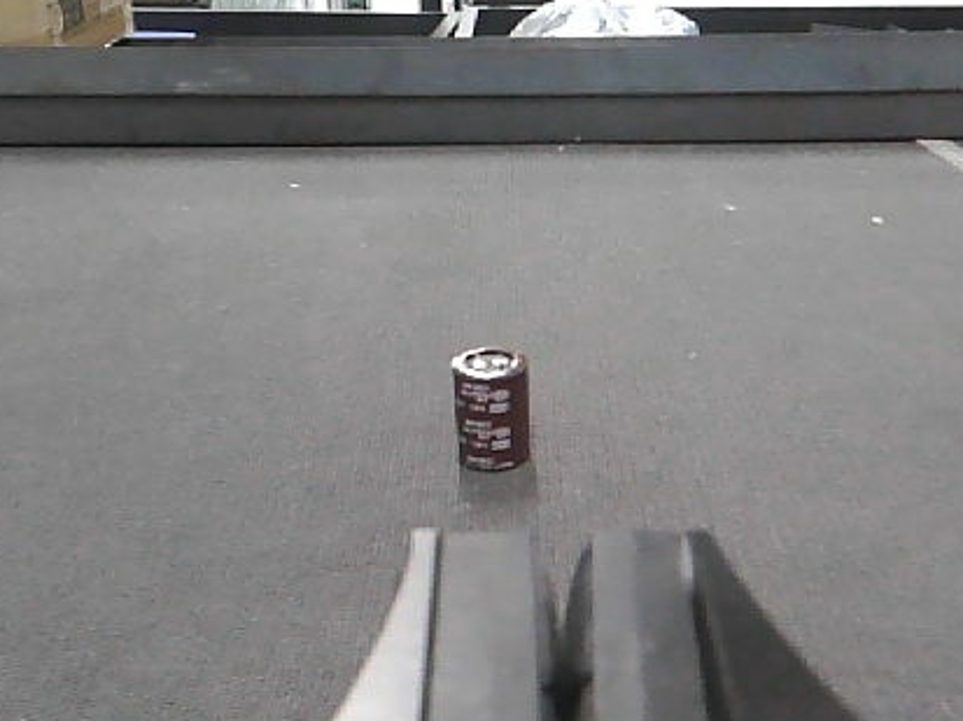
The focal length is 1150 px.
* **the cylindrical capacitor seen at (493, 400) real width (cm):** 2.8
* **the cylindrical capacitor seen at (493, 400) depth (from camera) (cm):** 44.3
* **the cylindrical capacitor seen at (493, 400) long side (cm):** 4.9
